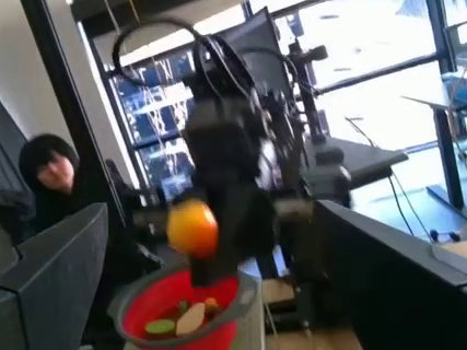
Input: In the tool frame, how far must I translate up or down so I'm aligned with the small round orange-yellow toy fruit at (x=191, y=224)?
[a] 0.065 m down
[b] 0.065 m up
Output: [a]
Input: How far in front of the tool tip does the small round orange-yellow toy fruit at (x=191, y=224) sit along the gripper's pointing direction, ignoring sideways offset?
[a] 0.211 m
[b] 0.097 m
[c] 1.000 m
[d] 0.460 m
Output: [b]
